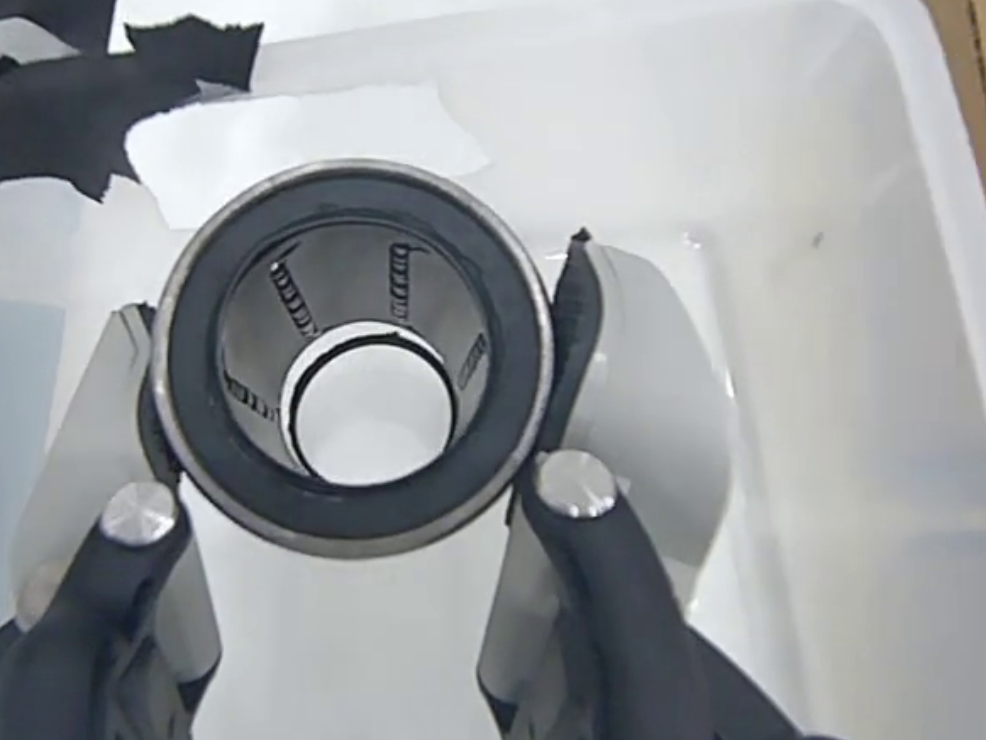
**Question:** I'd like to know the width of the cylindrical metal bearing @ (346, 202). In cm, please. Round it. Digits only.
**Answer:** 5

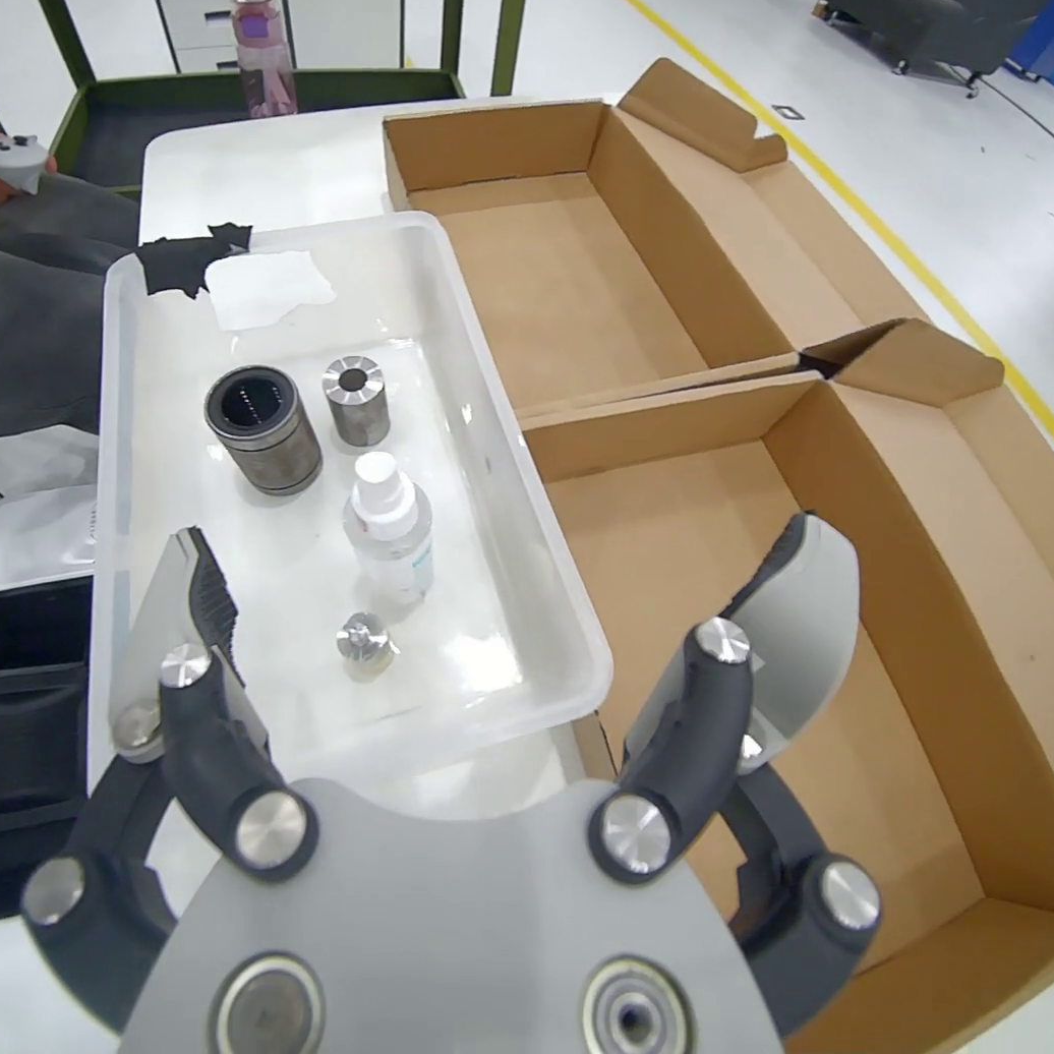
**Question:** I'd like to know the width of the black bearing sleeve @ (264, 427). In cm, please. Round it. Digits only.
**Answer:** 5

